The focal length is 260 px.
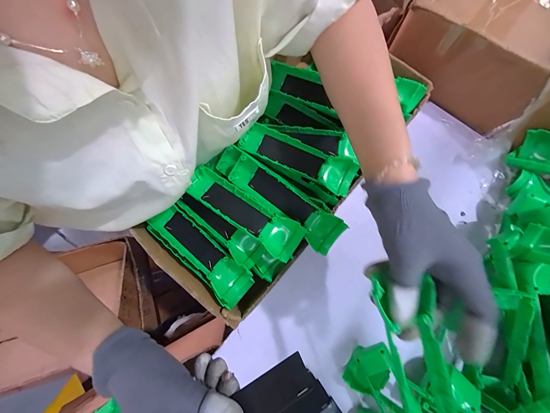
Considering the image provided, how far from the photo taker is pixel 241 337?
0.35 meters

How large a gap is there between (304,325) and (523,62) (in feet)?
1.43

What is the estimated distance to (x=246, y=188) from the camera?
348mm

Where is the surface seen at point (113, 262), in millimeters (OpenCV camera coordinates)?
(-357, 124, 568)

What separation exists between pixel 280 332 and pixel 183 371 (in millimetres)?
170

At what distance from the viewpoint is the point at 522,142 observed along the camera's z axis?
38.7 cm

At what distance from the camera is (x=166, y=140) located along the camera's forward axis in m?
0.23

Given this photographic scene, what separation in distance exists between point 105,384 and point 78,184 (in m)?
0.16

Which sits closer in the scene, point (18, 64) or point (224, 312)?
point (18, 64)

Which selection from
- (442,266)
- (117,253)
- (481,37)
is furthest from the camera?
(117,253)

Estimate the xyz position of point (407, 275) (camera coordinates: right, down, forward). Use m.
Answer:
(0.103, 0.054, 0.199)

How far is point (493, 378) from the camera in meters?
0.31

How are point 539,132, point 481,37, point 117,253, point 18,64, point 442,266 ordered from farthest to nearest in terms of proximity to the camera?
point 117,253, point 539,132, point 481,37, point 442,266, point 18,64

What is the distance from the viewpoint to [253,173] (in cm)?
34.7

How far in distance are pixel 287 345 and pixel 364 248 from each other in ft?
0.59

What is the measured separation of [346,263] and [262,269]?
13.4 cm

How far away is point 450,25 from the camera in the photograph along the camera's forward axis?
334 mm

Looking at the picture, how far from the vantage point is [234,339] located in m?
0.35

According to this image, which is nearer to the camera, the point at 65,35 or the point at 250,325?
the point at 65,35

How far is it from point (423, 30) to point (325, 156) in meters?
0.23

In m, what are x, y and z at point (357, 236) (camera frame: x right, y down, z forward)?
(0.129, 0.046, 0.401)

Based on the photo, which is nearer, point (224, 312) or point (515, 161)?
point (224, 312)

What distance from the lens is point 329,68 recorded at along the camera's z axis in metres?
0.28
